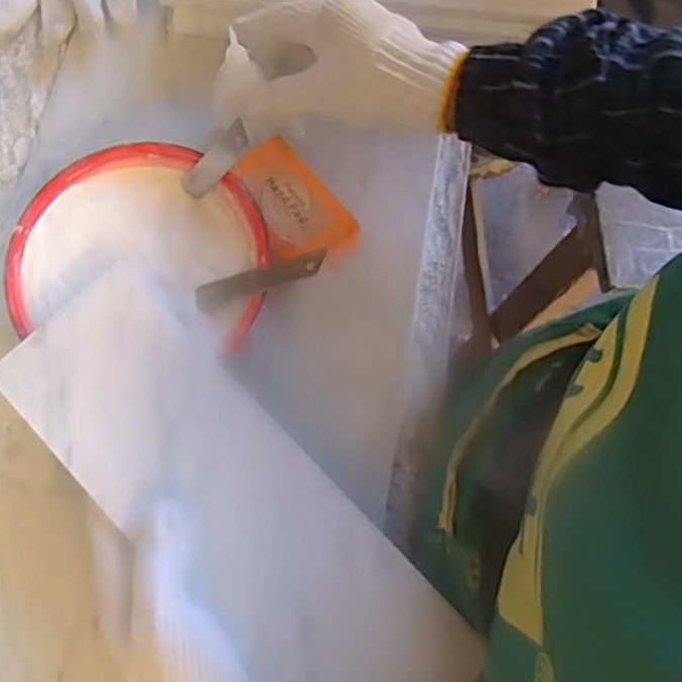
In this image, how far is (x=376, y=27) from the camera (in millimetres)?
392

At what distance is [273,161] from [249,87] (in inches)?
2.03

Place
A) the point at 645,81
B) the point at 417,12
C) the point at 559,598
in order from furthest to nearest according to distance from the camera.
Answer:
the point at 417,12, the point at 645,81, the point at 559,598

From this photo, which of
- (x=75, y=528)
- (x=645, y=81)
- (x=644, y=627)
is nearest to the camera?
(x=644, y=627)

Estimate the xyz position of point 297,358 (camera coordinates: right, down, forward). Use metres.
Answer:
(-0.031, 0.011, 0.455)

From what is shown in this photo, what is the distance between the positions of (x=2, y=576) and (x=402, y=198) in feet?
1.20

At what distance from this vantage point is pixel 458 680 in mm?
382

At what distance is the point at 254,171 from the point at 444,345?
0.576 ft

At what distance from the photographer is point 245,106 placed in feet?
1.42

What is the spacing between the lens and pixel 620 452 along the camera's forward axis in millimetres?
259

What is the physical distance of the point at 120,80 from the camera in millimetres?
494

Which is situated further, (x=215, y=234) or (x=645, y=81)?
(x=215, y=234)

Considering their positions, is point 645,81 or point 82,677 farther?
point 82,677

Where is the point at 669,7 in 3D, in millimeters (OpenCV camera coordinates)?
(291, -299, 610)

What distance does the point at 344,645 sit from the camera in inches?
14.88

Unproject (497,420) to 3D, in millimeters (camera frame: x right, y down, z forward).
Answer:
(84, 42, 380)

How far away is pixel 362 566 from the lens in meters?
0.38

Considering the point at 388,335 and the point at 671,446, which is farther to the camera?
the point at 388,335

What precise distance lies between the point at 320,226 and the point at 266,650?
0.26 m

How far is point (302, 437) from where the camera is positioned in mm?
445

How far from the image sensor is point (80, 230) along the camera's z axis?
424mm

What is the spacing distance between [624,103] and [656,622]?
241 mm

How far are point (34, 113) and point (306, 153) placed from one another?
22.1 cm
